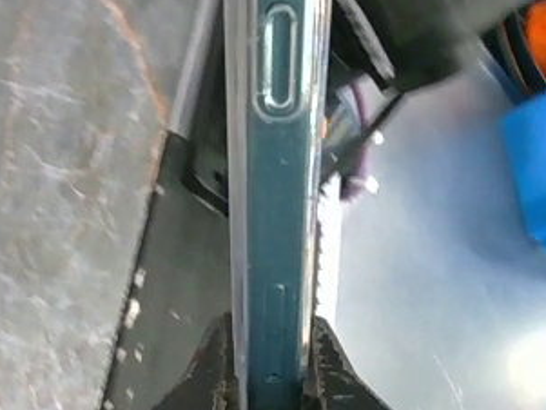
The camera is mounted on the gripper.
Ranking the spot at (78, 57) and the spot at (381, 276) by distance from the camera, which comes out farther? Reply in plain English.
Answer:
Of the spot at (78, 57) and the spot at (381, 276), the one sitting further away is the spot at (381, 276).
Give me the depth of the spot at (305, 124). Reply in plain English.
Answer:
The spot at (305, 124) is at a depth of 7.9 cm.
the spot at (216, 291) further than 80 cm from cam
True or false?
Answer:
false
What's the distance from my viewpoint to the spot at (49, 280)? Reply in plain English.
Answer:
The estimated depth of the spot at (49, 280) from the camera is 27.2 cm.
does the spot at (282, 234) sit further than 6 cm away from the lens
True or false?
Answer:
true
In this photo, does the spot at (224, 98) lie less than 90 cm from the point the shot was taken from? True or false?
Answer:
true
